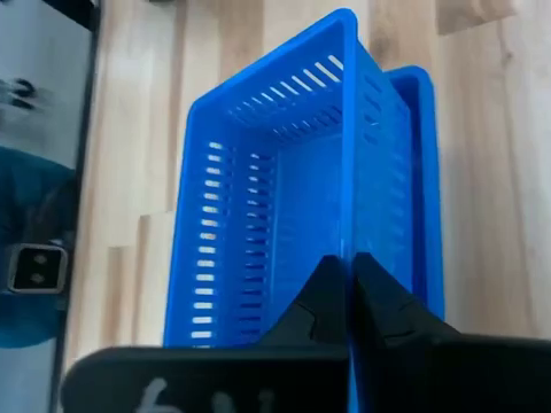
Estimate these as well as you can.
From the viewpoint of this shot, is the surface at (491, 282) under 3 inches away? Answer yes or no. No
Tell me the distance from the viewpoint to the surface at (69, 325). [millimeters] Around 377 millimeters
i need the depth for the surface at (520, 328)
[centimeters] Around 17.0 centimeters
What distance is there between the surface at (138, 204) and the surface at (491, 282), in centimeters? Around 29.1 centimeters
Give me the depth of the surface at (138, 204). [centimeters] Around 34.9 centimeters
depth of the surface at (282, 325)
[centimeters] Around 6.6 centimeters
